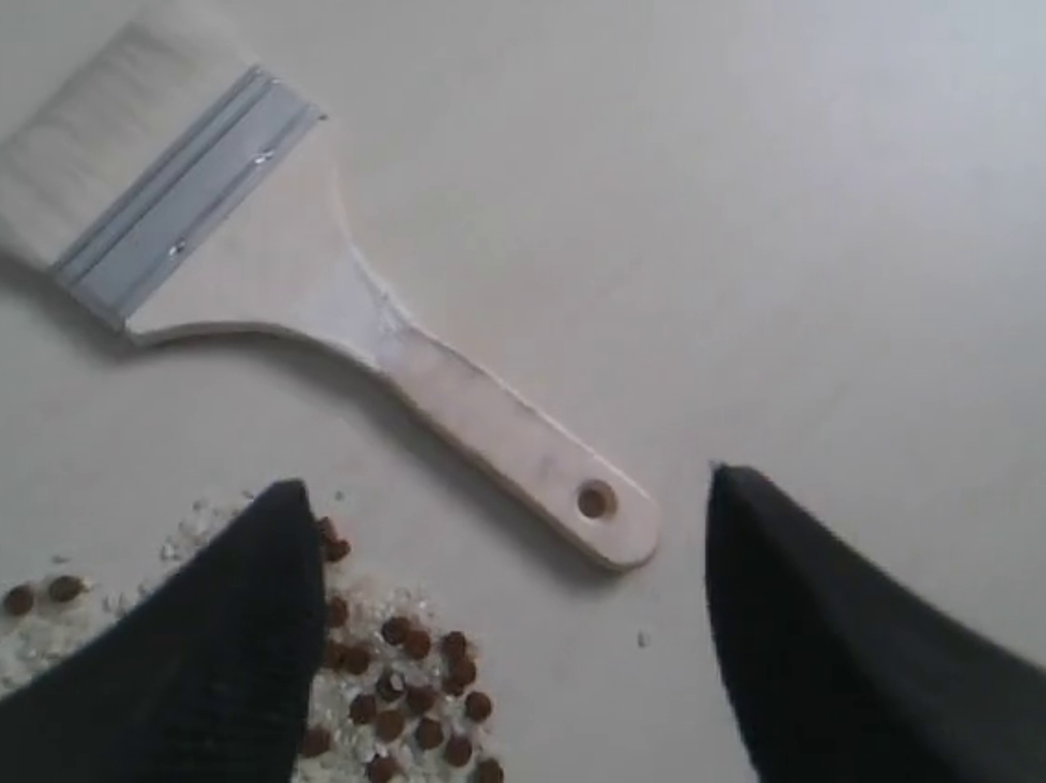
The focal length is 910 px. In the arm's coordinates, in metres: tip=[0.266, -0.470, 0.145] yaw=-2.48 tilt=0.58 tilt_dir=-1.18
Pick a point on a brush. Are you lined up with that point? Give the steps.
Brush: at (267, 248)
Going straight down, the gripper lands at: (413, 504)
Offset right in the picture ~ -0.048 m
Offset up in the picture ~ 0.079 m
Picture right, in the arm's axes = (cos(yaw), sin(yaw)) = (cos(-2.48), sin(-2.48)) = (-0.789, -0.614)
Picture up, in the arm's axes = (-sin(yaw), cos(yaw)) = (0.614, -0.789)
Move = offset right * picture right + offset up * picture up = -0.048 * (-0.789, -0.614) + 0.079 * (0.614, -0.789) = (0.086, -0.033) m
Goal = tip + move = (0.266, -0.470) + (0.086, -0.033) = (0.352, -0.503) m
Length of the move = sqrt(0.086**2 + (-0.033)**2) = 0.092 m
Lined up (within 0.02 m)? 0.092 >= 0.02, so no
